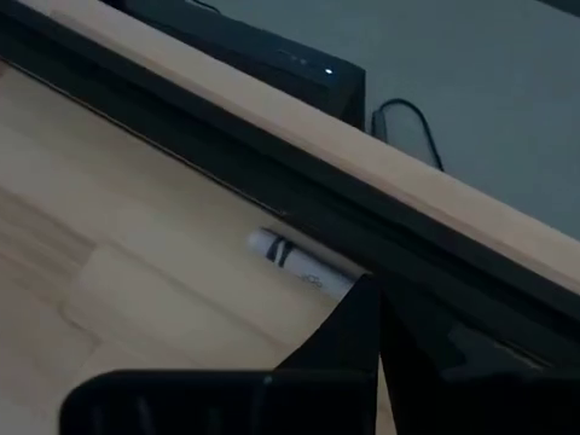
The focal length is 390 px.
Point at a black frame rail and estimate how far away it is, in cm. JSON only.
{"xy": [528, 313], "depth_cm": 10.9}
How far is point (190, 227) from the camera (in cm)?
13.7
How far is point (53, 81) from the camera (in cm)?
13.9
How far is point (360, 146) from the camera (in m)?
0.130
